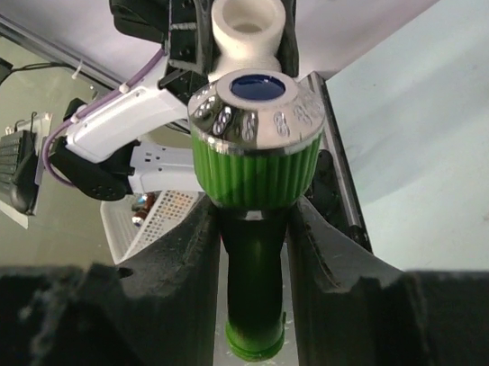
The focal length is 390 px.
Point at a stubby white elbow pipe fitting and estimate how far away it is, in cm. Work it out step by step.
Pixel: (249, 8)
Edges: (213, 32), (282, 34)
Span in pixels = sqrt((282 - 213)**2 + (34 - 32)**2) = 69 px
Physical span ~ 3.2 cm
Distance from the camera = focal length * physical span / span in pixels = 390 * 3.2 / 69 = 18.1 cm
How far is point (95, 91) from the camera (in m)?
0.807
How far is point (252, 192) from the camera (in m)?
0.104
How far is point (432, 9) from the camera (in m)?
0.670
